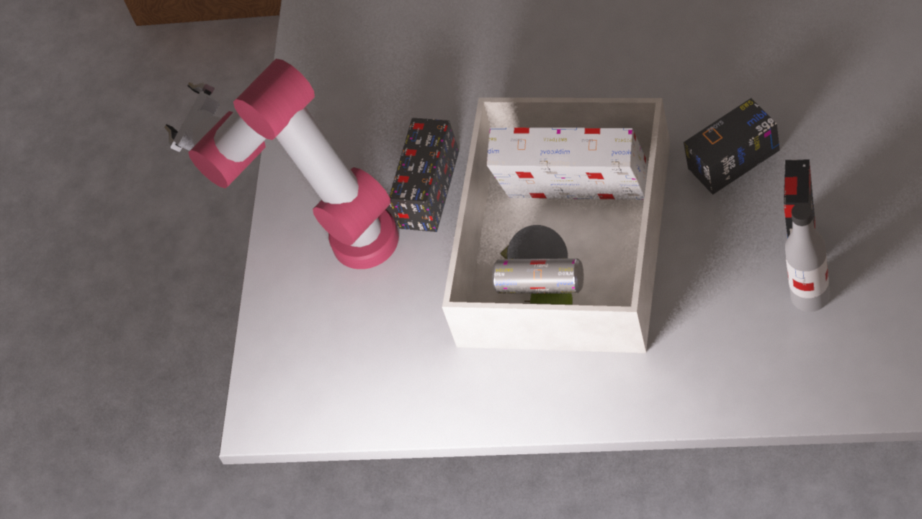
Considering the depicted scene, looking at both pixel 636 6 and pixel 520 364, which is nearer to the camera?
pixel 520 364

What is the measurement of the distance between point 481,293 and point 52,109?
6.410 ft

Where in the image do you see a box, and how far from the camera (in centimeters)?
[567, 163], 333.9 centimeters

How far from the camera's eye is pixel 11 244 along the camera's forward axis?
4875 millimetres

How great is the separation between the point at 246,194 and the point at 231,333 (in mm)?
362

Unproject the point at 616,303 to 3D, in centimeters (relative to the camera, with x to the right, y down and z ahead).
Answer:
(24.4, 6.9, 338.1)

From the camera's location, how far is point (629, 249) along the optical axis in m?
3.433

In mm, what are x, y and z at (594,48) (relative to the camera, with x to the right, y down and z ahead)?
(227, -359, 3673)

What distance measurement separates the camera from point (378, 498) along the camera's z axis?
4340mm

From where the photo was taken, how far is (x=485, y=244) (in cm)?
349.0

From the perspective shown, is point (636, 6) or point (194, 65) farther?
point (194, 65)

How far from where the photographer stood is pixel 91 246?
4.828 m

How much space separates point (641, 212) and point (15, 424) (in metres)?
1.736

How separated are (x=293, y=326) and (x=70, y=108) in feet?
5.830

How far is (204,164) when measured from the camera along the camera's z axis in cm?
348.9

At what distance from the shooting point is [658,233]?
3.424 m

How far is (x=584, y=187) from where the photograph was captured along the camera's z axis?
3441mm

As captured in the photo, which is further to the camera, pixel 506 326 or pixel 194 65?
pixel 194 65
